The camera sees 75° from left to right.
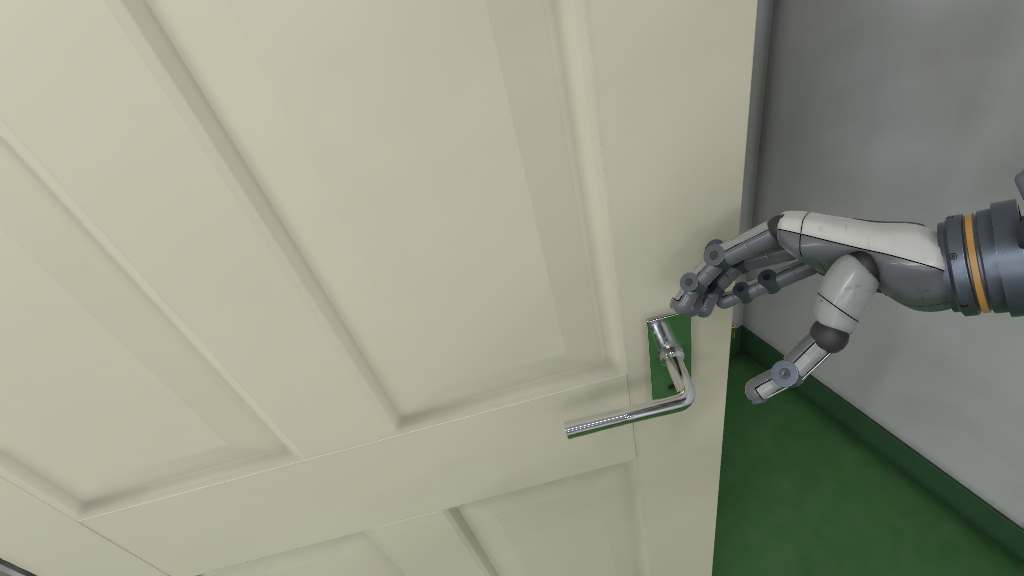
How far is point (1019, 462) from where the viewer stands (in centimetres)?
122.4

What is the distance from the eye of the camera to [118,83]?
1.202 ft

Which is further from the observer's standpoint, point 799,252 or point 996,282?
point 799,252

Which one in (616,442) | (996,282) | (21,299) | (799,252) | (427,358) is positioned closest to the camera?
(996,282)

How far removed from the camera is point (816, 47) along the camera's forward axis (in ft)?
3.571

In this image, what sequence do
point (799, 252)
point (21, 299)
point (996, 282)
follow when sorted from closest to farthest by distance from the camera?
point (996, 282)
point (799, 252)
point (21, 299)

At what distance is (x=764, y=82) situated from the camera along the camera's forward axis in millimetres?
1218

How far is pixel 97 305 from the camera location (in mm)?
483

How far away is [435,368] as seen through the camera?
604mm

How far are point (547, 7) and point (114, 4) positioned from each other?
229mm

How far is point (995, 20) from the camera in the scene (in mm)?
847

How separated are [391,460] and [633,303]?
12.06 inches

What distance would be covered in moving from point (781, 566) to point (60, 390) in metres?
1.406

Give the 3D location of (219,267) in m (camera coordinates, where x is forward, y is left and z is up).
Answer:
(0.471, 0.206, 0.014)

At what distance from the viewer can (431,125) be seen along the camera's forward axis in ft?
1.392

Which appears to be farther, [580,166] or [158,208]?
[580,166]

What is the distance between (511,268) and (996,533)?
1.402 m

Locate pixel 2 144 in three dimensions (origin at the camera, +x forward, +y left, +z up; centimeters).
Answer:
(39.1, 29.8, 8.4)

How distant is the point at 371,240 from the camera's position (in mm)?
483

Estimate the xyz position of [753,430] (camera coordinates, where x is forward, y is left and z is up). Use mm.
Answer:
(1657, -598, -353)

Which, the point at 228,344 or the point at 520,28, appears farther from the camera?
the point at 228,344

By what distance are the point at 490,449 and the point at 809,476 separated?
1.135 meters

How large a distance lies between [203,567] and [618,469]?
50.9 cm
